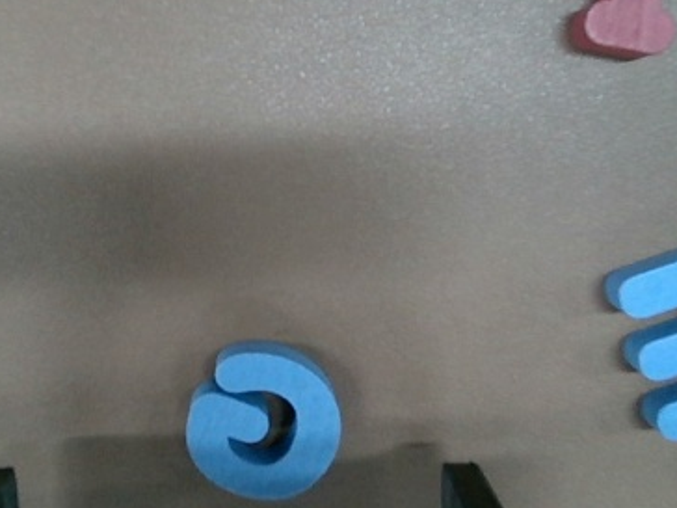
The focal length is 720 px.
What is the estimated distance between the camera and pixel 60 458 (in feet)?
0.508

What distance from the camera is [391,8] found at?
14.2 centimetres

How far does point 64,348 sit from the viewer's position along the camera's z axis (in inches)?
5.93

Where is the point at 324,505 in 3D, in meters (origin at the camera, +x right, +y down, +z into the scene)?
(-0.003, 0.054, 0.160)

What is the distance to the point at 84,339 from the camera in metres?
0.151

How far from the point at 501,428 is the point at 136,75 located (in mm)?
106

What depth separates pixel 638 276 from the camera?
14.8cm

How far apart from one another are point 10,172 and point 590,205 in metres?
0.120

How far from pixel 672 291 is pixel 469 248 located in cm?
4.0

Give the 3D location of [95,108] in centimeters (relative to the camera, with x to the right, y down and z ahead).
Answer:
(-5.0, -3.0, 14.3)

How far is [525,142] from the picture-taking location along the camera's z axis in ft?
0.487

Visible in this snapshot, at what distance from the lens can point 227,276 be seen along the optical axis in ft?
0.492

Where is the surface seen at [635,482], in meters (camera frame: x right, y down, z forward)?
(0.063, 0.049, 0.162)

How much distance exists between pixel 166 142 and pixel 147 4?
0.028m

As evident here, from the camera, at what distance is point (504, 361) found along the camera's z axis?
156mm

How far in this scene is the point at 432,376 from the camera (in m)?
0.156

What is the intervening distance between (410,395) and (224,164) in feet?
0.205
